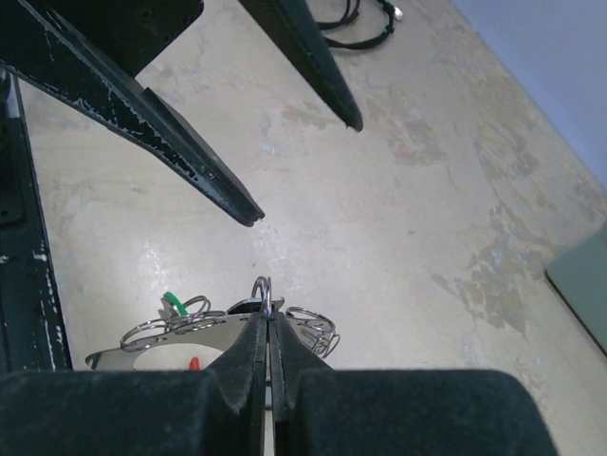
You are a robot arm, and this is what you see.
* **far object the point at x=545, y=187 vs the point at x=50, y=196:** the point at x=545, y=187
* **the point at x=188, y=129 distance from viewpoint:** 0.136 metres
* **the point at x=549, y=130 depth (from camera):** 0.651 metres
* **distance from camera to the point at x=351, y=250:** 0.451 metres
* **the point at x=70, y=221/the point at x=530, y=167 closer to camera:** the point at x=70, y=221
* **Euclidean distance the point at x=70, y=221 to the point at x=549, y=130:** 0.672 metres
